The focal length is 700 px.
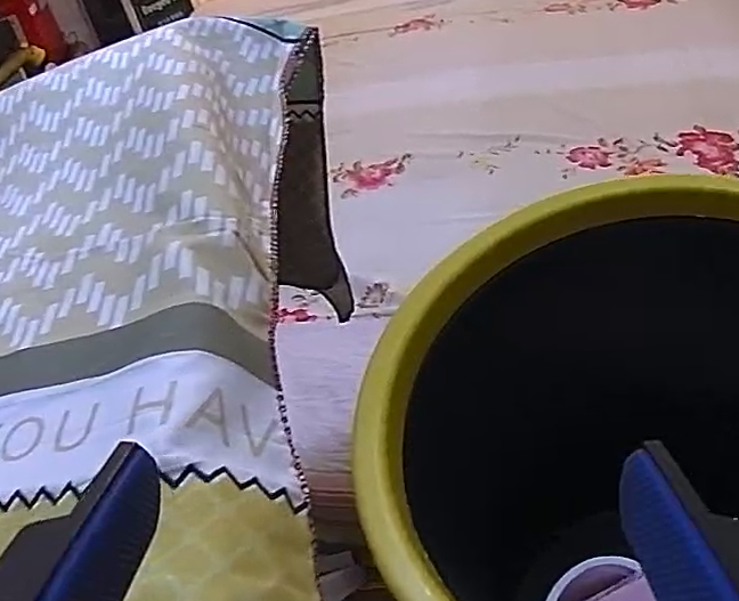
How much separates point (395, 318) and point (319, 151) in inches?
10.17

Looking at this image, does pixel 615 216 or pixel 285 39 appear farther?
pixel 285 39

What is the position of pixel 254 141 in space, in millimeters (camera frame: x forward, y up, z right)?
(366, 84, -62)

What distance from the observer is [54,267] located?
0.923ft

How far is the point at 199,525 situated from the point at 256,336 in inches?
3.30

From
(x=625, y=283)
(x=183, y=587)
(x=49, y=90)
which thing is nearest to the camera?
(x=183, y=587)

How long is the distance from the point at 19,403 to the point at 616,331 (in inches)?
10.14

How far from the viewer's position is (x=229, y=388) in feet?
0.713

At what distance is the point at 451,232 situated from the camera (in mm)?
1067

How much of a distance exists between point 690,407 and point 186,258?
0.254 metres

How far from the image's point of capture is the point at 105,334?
0.242 metres

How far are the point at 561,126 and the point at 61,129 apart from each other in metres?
1.024

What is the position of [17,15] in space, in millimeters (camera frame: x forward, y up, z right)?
(2025, 953, -1204)

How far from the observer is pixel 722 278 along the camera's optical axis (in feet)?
0.953

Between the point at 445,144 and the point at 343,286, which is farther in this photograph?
the point at 445,144

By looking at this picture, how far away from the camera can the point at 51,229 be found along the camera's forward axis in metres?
0.306

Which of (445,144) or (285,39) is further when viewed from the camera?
(445,144)

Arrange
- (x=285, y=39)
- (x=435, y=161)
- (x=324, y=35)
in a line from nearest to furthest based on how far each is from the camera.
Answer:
1. (x=285, y=39)
2. (x=435, y=161)
3. (x=324, y=35)

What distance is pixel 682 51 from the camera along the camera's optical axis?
4.344 ft

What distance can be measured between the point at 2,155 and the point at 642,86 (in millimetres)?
1214

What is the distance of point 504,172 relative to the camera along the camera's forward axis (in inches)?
45.20

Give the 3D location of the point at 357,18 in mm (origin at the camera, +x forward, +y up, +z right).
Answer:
(1858, 788, -37)

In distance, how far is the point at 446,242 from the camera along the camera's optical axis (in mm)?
1051
